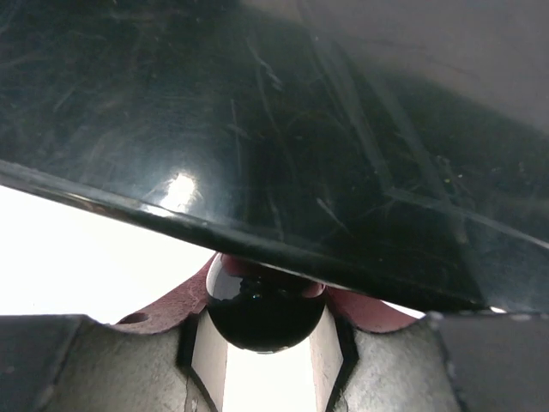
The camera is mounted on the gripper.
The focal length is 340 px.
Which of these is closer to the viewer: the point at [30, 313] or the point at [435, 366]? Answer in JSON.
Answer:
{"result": "point at [435, 366]"}
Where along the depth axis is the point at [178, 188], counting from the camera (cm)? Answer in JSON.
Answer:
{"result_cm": 6.2}
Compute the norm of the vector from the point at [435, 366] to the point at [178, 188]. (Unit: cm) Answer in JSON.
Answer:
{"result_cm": 4.8}
